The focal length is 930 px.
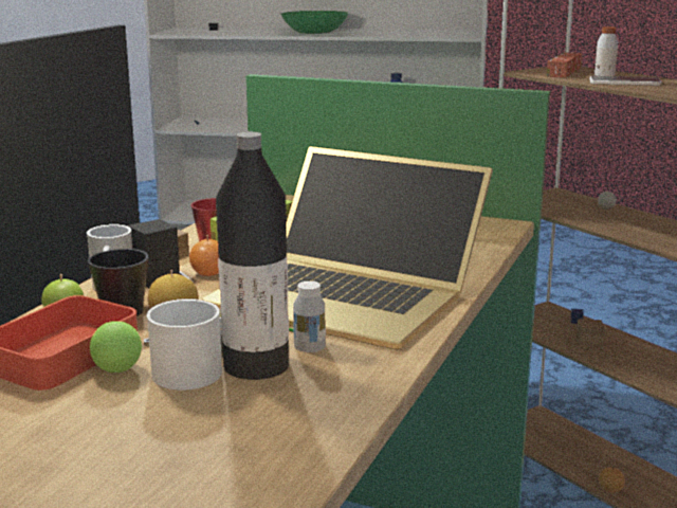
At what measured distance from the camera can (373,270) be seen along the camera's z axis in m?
1.536

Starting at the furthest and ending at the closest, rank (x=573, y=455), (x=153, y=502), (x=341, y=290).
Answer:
(x=573, y=455), (x=341, y=290), (x=153, y=502)

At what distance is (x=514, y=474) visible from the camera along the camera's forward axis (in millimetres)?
2035

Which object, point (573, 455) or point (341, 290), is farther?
point (573, 455)

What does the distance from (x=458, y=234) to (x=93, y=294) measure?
590 millimetres

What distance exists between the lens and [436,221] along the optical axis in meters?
1.518

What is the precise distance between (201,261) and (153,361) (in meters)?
0.370

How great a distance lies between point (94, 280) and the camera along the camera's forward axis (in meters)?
1.373

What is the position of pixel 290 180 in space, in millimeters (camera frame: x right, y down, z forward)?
(-104, -160, 2027)

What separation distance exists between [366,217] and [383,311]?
0.237 metres

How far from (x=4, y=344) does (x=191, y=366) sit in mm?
287

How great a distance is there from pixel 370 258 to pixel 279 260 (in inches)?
15.63

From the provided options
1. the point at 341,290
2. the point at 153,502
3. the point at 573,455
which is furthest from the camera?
the point at 573,455

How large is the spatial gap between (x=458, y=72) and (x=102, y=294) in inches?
58.29

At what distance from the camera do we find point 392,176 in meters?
1.575

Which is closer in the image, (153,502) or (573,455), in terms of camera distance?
(153,502)

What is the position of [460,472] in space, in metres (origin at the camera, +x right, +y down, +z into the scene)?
(0.271, 0.485, 2.086)

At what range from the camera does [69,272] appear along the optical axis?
2013mm

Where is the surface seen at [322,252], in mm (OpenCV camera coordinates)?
(-28, -3, 1584)

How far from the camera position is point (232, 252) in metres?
1.151

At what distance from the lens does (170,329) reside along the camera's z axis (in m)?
1.149

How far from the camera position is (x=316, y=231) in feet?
5.253
